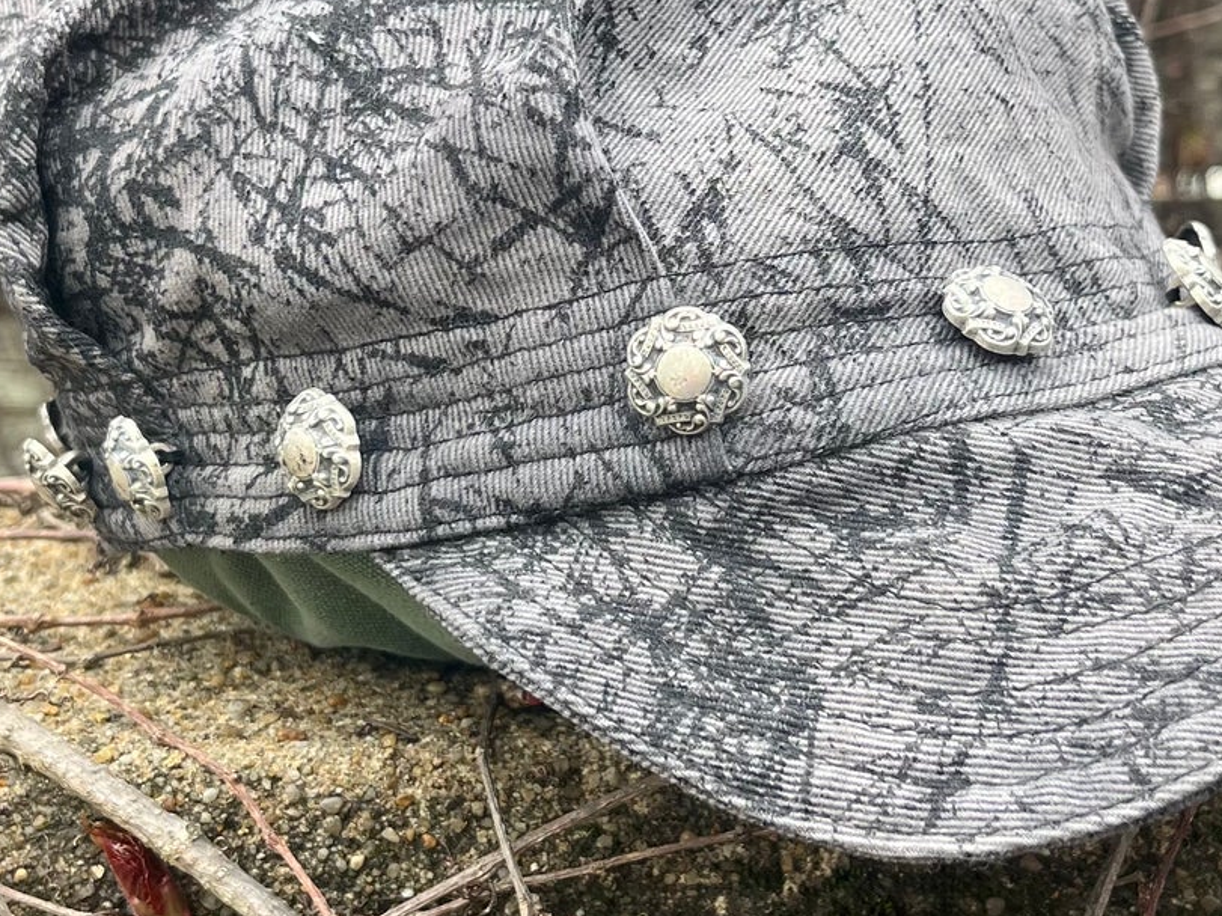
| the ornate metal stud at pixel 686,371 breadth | 0.7 inches |
